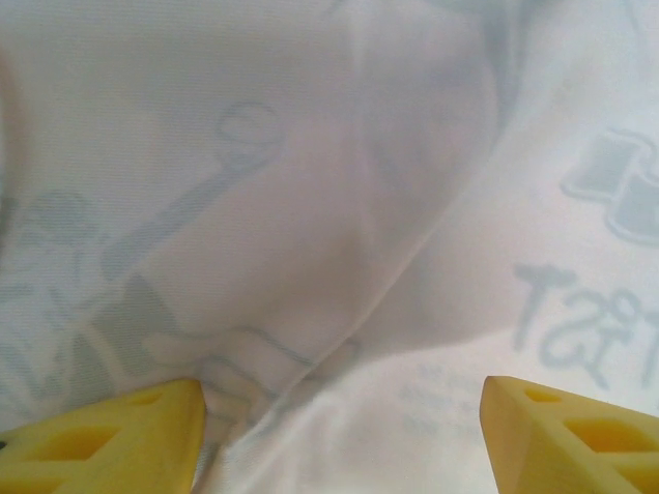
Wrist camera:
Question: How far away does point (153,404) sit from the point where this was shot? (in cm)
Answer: 7.7 cm

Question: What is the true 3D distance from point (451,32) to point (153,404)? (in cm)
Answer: 10.6 cm

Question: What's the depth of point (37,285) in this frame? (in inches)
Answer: 3.4 in

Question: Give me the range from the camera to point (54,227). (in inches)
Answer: 3.4 in

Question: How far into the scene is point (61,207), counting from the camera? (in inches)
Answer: 3.4 in

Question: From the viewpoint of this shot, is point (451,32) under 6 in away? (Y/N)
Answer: Y

